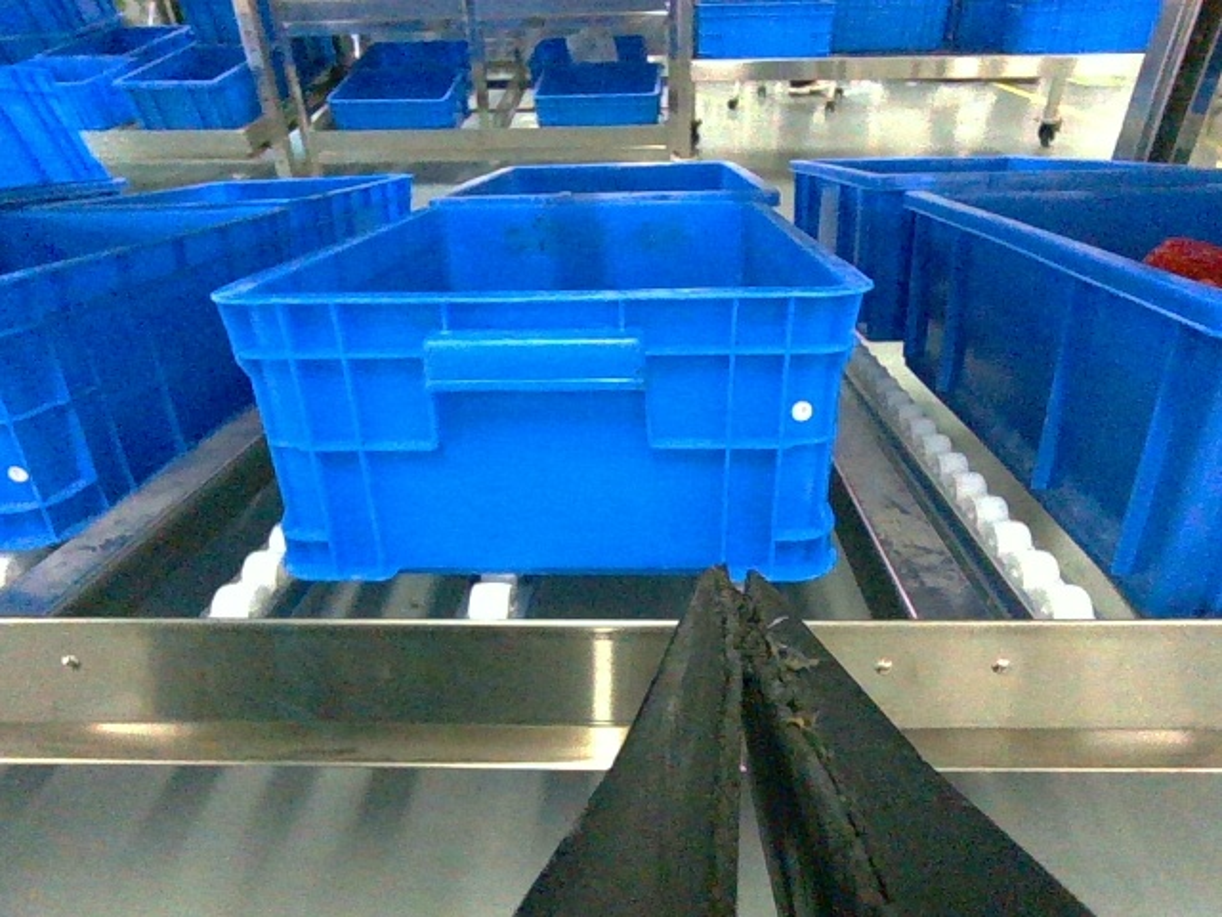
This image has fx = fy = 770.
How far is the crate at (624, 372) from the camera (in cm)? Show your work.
True span ≈ 28.9 cm
Edges: (245, 372), (842, 372)
Apparent span = 842 - 245 = 597 px
Distance from the camera = focal length × true span / apparent span = 770 × 28.9 / 597 = 37.3 cm
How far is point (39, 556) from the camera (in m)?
0.47
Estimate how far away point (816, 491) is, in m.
0.39
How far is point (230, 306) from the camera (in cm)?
35.4
